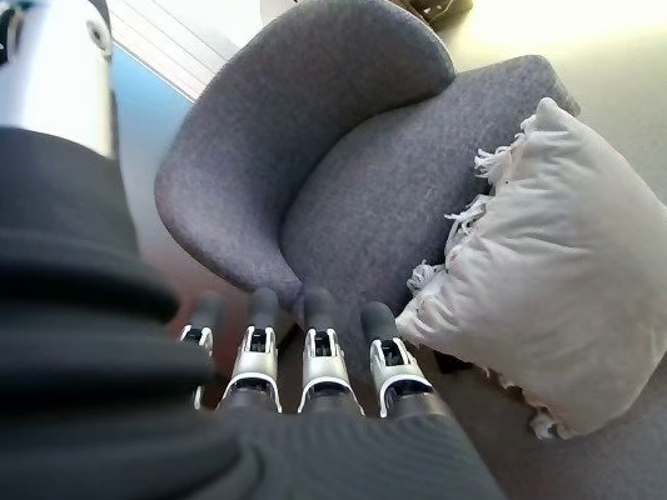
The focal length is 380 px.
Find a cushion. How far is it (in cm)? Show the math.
Pixel: (565, 286)
Edges: (494, 370), (630, 169)
Span in pixels = sqrt((630 - 494)**2 + (370 - 169)**2) = 243 px
Actual span ~ 33.2 cm
Distance from the camera = focal length * actual span / span in pixels = 380 * 33.2 / 243 = 51.9 cm
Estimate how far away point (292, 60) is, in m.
1.03
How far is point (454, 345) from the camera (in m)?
0.55
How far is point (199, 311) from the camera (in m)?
0.13
